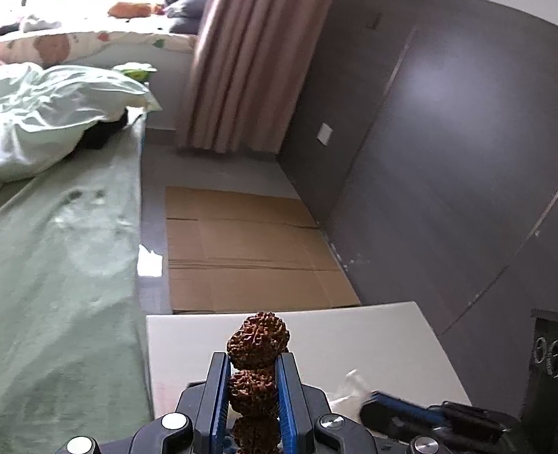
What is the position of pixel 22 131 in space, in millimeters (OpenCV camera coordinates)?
(-463, -206, 418)

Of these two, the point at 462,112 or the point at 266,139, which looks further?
the point at 266,139

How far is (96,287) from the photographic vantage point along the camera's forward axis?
1.048 ft

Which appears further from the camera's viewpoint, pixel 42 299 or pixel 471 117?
pixel 471 117

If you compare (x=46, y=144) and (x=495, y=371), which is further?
(x=495, y=371)

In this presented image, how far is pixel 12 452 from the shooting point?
13.8cm

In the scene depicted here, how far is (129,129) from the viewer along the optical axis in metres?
0.692

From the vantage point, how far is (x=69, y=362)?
23.2cm

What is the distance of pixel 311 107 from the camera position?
1519mm

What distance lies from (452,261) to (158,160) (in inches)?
53.31

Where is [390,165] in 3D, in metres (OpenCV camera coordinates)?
(0.386, -0.224, 1.030)

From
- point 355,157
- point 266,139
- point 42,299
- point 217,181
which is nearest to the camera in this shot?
point 42,299

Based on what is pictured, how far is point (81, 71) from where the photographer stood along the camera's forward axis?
659 millimetres

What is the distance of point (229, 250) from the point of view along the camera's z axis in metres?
1.101

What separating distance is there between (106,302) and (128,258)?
0.091 m

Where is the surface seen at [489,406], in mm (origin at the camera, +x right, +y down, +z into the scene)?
(562, 423, 569)

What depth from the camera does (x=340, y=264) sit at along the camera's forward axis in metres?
1.247

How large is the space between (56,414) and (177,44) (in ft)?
5.164

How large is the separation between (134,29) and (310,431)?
68.02 inches

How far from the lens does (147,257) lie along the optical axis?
37.50 inches

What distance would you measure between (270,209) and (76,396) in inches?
48.34

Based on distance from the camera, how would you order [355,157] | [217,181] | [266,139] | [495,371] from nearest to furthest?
1. [495,371]
2. [355,157]
3. [217,181]
4. [266,139]

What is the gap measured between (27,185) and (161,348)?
0.386m
